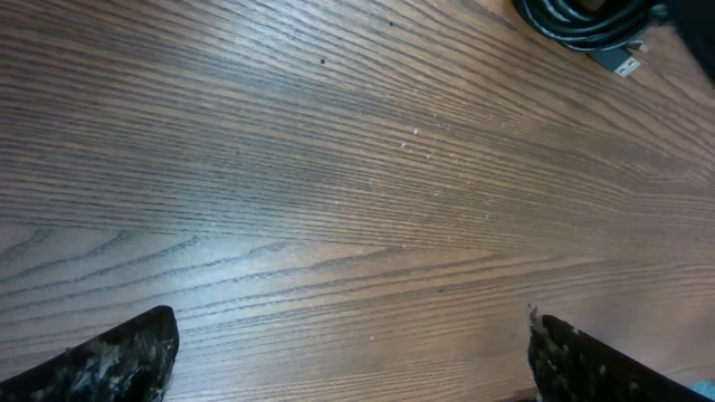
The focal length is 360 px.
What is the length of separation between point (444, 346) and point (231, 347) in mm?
185

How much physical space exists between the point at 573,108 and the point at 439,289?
163mm

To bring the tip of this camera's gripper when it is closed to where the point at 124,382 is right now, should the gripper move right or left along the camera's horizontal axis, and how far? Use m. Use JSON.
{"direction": "left", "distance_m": 0.049}

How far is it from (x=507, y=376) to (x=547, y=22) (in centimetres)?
35.4

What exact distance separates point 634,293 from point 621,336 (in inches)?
3.25

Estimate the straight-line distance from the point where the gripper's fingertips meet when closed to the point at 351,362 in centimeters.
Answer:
21.0

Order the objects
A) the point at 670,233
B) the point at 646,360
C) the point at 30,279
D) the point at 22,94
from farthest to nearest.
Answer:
the point at 646,360 → the point at 670,233 → the point at 30,279 → the point at 22,94

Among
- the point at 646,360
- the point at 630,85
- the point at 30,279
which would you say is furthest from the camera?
the point at 646,360

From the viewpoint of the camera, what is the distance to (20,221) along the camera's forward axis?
158mm

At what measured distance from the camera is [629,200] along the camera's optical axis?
12.95 inches

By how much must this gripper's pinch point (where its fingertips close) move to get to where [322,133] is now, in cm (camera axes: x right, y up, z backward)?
(-1.8, 7.0, -9.6)

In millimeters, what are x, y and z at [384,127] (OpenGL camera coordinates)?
(15, 41, -203)

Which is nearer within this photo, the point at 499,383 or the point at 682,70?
the point at 682,70

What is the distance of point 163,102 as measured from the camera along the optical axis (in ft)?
0.518

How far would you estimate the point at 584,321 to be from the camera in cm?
40.3

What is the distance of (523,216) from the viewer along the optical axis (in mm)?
283

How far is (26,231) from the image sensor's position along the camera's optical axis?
0.525ft

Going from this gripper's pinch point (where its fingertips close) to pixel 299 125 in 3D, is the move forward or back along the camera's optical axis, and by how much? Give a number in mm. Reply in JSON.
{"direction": "forward", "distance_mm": 90}

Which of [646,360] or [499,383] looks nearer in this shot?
[499,383]

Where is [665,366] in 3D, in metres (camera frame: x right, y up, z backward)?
(0.496, -0.267, -0.581)

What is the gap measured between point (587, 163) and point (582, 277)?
0.448 feet

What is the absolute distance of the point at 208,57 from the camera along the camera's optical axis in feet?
0.514

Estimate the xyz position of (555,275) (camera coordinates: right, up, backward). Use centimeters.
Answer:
(18.5, -6.9, -33.9)

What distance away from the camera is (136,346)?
0.078 metres

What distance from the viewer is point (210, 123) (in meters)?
0.169

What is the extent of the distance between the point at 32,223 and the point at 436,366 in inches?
12.23

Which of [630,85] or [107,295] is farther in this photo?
[630,85]
